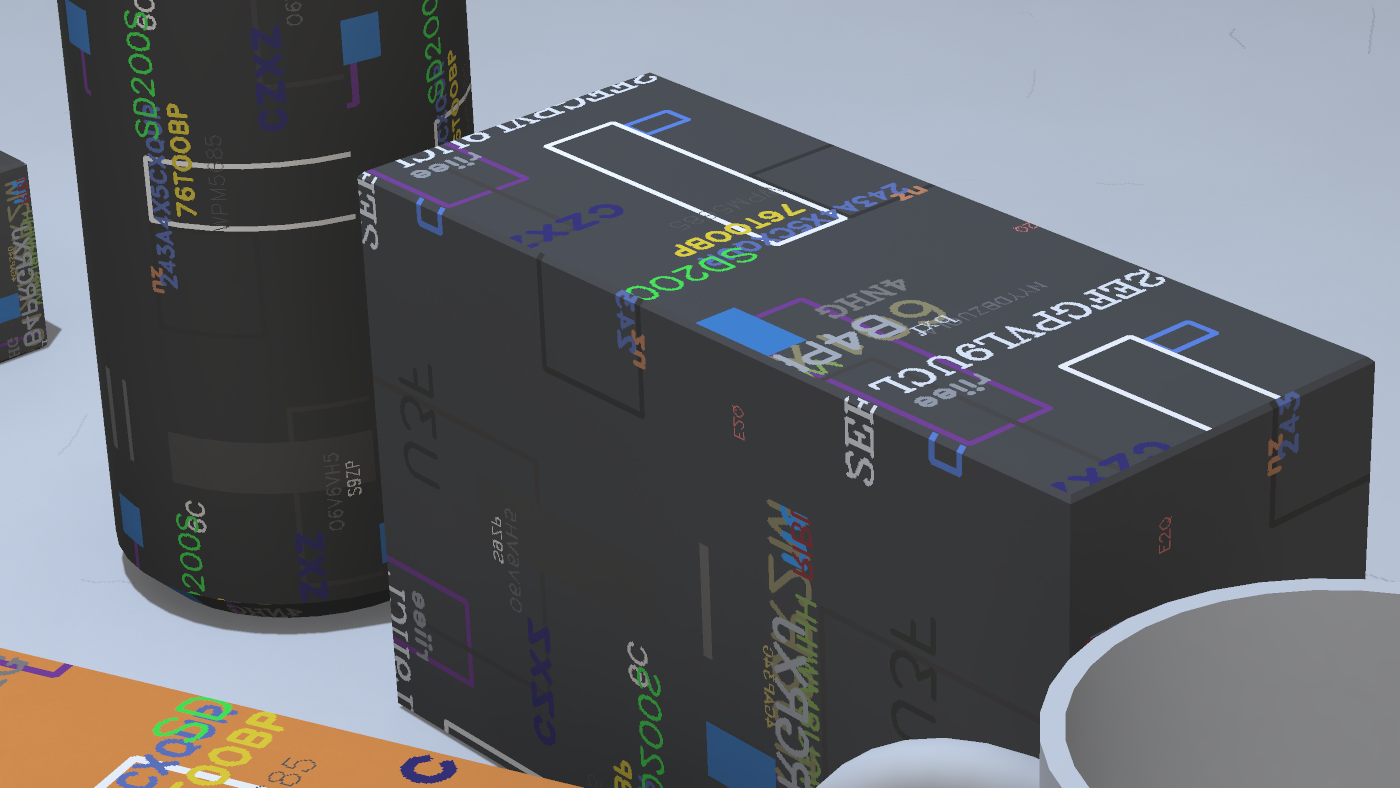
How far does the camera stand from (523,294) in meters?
0.590

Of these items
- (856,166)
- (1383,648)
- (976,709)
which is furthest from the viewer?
(856,166)

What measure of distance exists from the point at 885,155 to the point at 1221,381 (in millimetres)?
327

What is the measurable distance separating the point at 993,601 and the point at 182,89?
0.180 m

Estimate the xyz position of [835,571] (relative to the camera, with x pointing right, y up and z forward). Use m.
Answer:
(0.019, -0.025, 0.553)

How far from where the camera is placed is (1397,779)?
50.9cm

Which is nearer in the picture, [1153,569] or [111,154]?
[1153,569]

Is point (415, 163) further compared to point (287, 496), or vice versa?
point (287, 496)

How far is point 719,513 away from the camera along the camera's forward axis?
0.570 m

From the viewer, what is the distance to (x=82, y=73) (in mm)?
651

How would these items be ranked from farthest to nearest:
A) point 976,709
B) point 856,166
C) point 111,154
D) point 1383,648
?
point 111,154 > point 856,166 > point 976,709 > point 1383,648

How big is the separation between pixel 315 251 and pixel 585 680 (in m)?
0.090

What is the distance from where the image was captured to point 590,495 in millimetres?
594

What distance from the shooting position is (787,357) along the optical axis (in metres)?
0.550

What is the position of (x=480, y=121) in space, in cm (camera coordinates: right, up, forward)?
(-4.9, 6.1, 88.6)

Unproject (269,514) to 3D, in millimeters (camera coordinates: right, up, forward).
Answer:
(-72, -20, 670)

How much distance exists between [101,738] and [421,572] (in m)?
0.063

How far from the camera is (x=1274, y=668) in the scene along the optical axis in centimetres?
50.4

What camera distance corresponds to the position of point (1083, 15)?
3.059 feet

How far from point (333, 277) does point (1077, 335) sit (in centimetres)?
15.0

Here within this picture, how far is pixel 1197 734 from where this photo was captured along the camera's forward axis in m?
0.505

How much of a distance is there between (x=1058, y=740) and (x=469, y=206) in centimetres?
16.8
